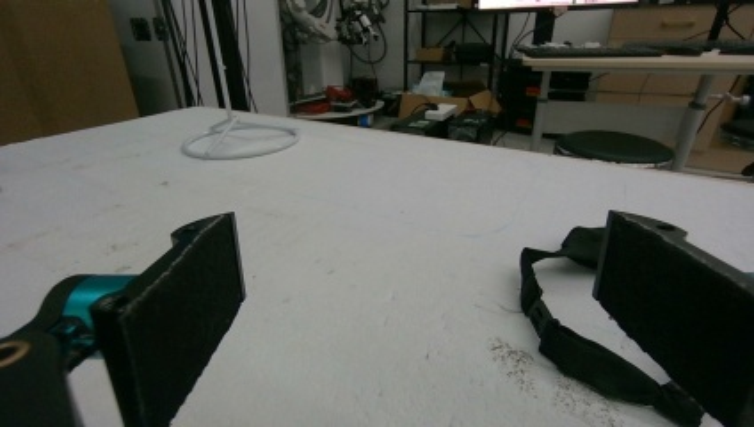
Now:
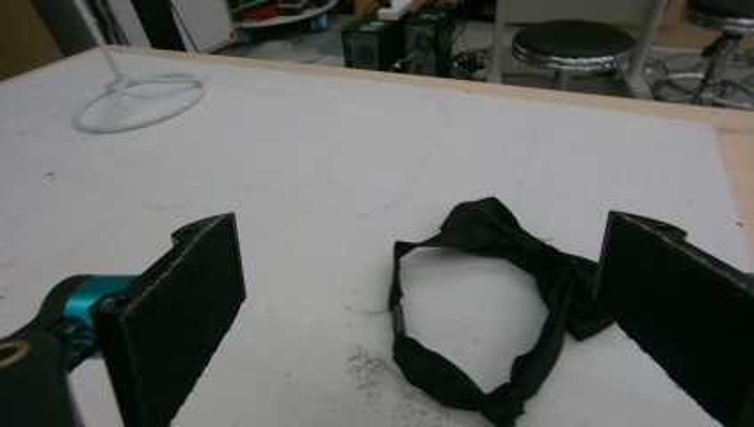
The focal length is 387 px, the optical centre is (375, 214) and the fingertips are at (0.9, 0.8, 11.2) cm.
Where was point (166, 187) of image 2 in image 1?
[273, 200]
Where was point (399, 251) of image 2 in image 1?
[527, 259]
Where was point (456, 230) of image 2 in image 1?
[581, 245]
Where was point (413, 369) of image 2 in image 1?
[570, 358]
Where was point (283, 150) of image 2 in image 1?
[381, 183]
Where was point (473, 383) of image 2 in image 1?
[645, 374]
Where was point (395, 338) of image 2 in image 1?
[538, 332]
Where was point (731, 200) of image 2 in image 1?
out of view
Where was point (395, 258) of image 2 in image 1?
[524, 265]
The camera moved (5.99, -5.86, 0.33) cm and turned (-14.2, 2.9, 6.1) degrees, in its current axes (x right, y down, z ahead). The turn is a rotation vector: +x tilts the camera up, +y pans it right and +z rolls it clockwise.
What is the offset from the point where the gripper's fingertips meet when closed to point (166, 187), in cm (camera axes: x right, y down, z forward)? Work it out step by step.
Same point in image 1: (273, 200)
Lens distortion: small
With the camera's turn undone = (273, 200) rotated by (14.2, -2.9, -6.1) degrees = (241, 113)
Shift in x = 241 − 166 = 75 px
Pixels from centre = 241 − 375 = -134 px
Depth = (focal length × move right − pixels from centre × move ahead) ÷ shift = (387 × 5.99 − (-134) × 0.33) ÷ 75 = (2318.13 − (-44.22)) ÷ 75 = 2362.35 ÷ 75 = 31.5 cm
Right of the camera ≈ -17.2 cm
Down from the camera ≈ -2.2 cm
From the fingertips = (right, down, depth) − fingertips = (-17.2, -2.2, 31.5) − (0.9, 0.8, 11.2) = (-18.1, -3.0, 20.3) cm
If I closed now, would that point be between the fingertips? no
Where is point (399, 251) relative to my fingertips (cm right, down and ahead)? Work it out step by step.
Same point in image 1: (527, 259)
Lens distortion: small
With the camera's turn undone = (527, 259) rotated by (14.2, -2.9, -6.1) degrees = (505, 148)
Shift in x = 505 − 399 = 106 px
Pixels from centre = 505 − 375 = 130 px
Depth = (focal length × move right − pixels from centre × move ahead) ÷ shift = (387 × 5.99 − 130 × 0.33) ÷ 106 = (2318.13 − 42.9) ÷ 106 = 2275.23 ÷ 106 = 21.5 cm
Right of the camera = (x − centre x) × depth ÷ focal length = (399 − 375) × 21.5 ÷ 387 = 1.3 cm
Down from the camera = (y − centre y) × depth ÷ focal length = (251 − 214) × 21.5 ÷ 387 = 2.1 cm
From the fingertips = (right, down, depth) − fingertips = (1.3, 2.1, 21.5) − (0.9, 0.8, 11.2) = (0.4, 1.3, 10.3) cm
If I closed now, would that point be between the fingertips? no
